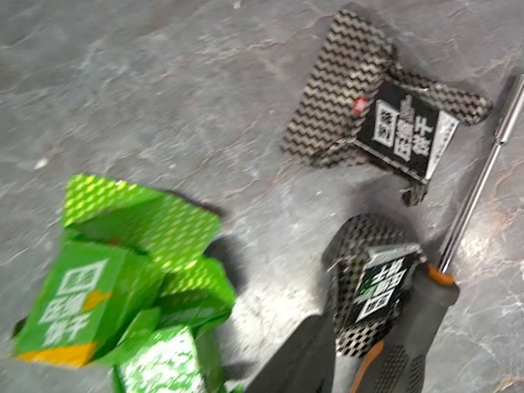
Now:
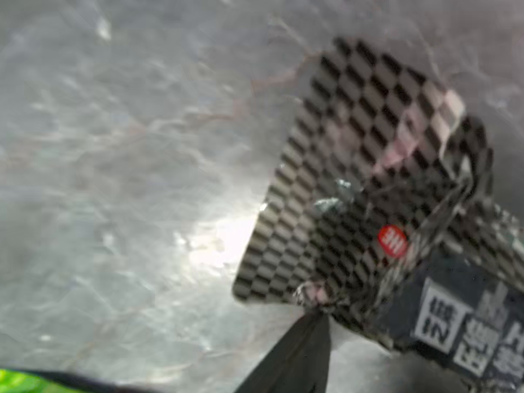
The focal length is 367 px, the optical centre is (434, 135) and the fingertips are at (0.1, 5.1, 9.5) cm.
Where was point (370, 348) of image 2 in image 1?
[345, 181]
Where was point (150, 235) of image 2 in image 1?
[238, 104]
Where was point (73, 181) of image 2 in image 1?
[208, 74]
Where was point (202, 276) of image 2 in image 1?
[260, 130]
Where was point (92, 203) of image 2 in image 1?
[214, 85]
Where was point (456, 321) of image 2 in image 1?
[392, 123]
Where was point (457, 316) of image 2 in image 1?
[392, 119]
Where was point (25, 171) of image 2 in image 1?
[187, 68]
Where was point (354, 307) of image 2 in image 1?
[339, 147]
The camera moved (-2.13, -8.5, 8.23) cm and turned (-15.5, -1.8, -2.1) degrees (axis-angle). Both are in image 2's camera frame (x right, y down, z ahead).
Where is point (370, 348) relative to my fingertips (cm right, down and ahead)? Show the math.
Match in image 1: (345, 181)
Lens distortion: small
With the camera's turn undone = (345, 181) rotated by (15.5, 1.8, 2.1) degrees = (357, 78)
Disparity in y = 78 - 348 = -270 px
Pixels from centre = 78 - 135 = -57 px
Depth = (focal length × move down - pixels from centre × move ahead) / disparity = (367 × (-8.5) - (-57) × 8.23) / (-270) = (-3119.5 - (-469.11)) / (-270) = -2650.39 / (-270) = 9.8 cm
Right of the camera ≈ -1.7 cm
Down from the camera ≈ 5.3 cm
From the fingertips = (right, down, depth) - fingertips = (-1.7, 5.3, 9.8) - (0.1, 5.1, 9.5) = (-1.8, 0.2, 0.3) cm
If I closed now, would that point be between the fingertips? yes
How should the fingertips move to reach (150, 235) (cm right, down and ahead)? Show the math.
Match in image 1: (238, 104)
Lens distortion: small
With the camera's turn undone = (238, 104) rotated by (15.5, 1.8, 2.1) degrees = (244, -7)
Disparity in y = -7 - 235 = -242 px
Pixels from centre = -7 - 135 = -142 px
Depth = (focal length × move down - pixels from centre × move ahead) / disparity = (367 × (-8.5) - (-142) × 8.23) / (-242) = (-3119.5 - (-1168.66)) / (-242) = -1950.84 / (-242) = 8.1 cm
Right of the camera = (x - centre x) × depth / focal length = (150 - 434) × 8.1 / 367 = -6.3 cm
Down from the camera = (y - centre y) × depth / focal length = (235 - 135) × 8.1 / 367 = 2.2 cm
From the fingertips = (right, down, depth) - fingertips = (-6.3, 2.2, 8.1) - (0.1, 5.1, 9.5) = (-6.4, -2.9, -1.4) cm
If I closed now, would that point be between the fingertips? no
